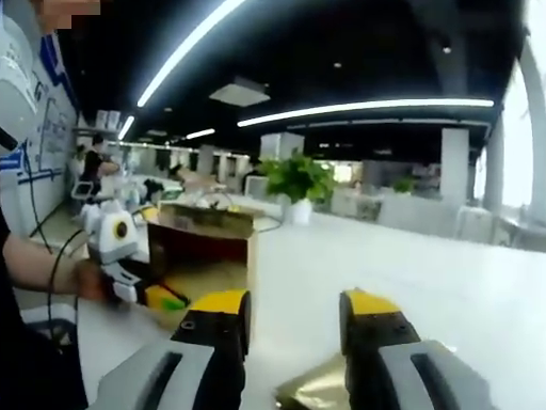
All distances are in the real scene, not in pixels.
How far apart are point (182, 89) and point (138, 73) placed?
1087 millimetres

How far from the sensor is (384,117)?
179.67 inches

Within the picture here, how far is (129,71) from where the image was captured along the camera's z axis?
3.087m

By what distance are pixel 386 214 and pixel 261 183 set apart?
2439 millimetres

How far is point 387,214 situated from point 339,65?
2779 millimetres

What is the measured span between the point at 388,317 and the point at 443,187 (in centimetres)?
570.5

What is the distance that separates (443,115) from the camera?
381.5 centimetres

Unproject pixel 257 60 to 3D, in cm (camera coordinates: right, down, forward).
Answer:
(-28.3, -223.5, 300.5)

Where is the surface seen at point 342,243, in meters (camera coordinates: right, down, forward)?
(0.243, 0.139, 0.761)

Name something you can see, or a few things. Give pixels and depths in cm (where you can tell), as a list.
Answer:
- masks (319, 393)
- table (466, 286): 36.0 cm

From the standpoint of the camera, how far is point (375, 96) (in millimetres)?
3582

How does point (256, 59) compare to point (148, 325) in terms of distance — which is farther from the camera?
point (256, 59)

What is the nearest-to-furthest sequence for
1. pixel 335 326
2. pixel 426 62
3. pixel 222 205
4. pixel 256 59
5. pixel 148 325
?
pixel 148 325
pixel 335 326
pixel 222 205
pixel 426 62
pixel 256 59

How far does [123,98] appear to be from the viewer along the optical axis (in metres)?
4.186

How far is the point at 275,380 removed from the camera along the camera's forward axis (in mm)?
191

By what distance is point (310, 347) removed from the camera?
0.251m

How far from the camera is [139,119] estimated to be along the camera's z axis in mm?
5125

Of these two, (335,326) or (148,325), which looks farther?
(335,326)
